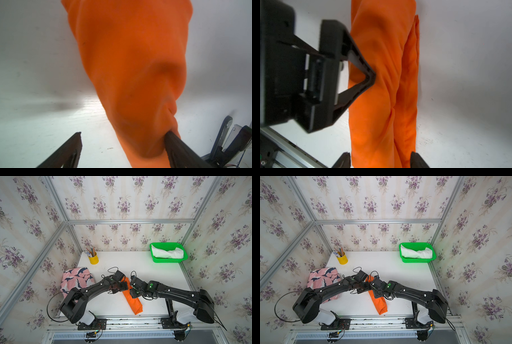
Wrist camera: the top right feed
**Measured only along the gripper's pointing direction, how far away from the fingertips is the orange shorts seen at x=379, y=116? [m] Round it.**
0.04

